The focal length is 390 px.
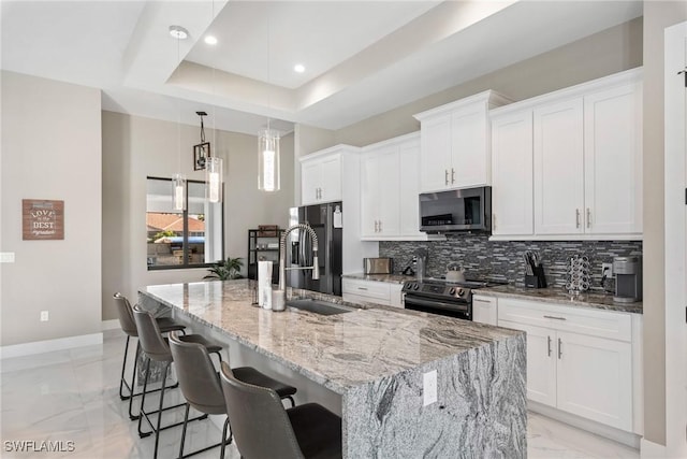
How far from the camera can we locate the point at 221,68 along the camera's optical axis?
4.46 metres

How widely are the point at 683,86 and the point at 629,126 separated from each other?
47cm

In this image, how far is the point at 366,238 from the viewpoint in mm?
4961

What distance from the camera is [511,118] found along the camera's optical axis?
338 centimetres

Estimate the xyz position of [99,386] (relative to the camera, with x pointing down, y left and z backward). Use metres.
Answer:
(1.47, 2.28, -3.62)

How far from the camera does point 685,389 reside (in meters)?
2.19

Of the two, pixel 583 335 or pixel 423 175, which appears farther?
pixel 423 175

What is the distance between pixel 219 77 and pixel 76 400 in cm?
354

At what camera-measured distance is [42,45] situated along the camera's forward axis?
387cm

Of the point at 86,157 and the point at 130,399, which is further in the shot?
the point at 86,157

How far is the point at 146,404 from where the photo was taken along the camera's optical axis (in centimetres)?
320

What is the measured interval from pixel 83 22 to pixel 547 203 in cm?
430

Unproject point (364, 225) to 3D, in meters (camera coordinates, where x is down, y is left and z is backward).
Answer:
(-0.06, -0.27, -5.00)

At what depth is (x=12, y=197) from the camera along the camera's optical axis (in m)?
4.48

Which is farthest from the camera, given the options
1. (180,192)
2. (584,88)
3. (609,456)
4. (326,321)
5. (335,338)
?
(180,192)

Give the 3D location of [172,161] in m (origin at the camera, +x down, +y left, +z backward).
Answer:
(-1.10, 2.79, -6.30)

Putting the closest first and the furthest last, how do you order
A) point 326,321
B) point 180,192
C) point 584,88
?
point 326,321
point 584,88
point 180,192

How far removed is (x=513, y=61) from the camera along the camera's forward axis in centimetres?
366

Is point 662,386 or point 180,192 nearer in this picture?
point 662,386

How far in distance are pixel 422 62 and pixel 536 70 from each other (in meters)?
1.04

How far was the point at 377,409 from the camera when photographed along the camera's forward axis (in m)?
1.21

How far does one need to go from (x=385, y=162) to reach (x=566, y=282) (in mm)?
2343

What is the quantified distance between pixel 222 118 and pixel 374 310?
4.88 metres
